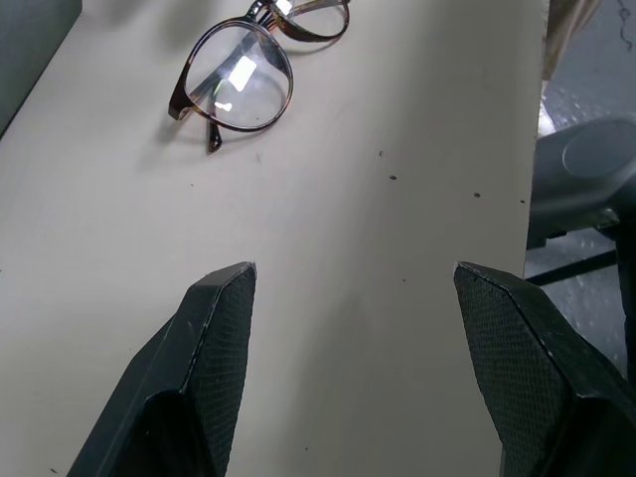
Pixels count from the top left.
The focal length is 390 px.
depth from camera for the spot at pixel (233, 71)
(a) 19.7 centimetres
(b) 87.0 centimetres
(c) 182.8 centimetres
(d) 41.4 centimetres

a

depth from camera for the spot at pixel (187, 110)
(a) 10.0 centimetres
(b) 18.6 centimetres
(c) 34.7 centimetres
(d) 64.5 centimetres

b

How much is the distance from the spot at pixel (187, 110) to the spot at pixel (479, 78)?
(a) 3.3 centimetres
(b) 7.0 centimetres
(c) 14.6 centimetres
(d) 30.4 centimetres

c

How distant is the spot at pixel (233, 71) from the spot at pixel (115, 175)?
(a) 14.2 centimetres
(b) 7.7 centimetres

b

So how far away from us is the spot at pixel (305, 385) in this picture?
(a) 7.7 centimetres
(b) 13.2 centimetres

b

Between the spot at pixel (587, 176) and the spot at pixel (354, 155), what's the distance?
(a) 26.7 centimetres
(b) 17.6 centimetres

a

Need the farther of the spot at pixel (587, 176) and the spot at pixel (479, 78) from the camera.
(a) the spot at pixel (587, 176)
(b) the spot at pixel (479, 78)

a

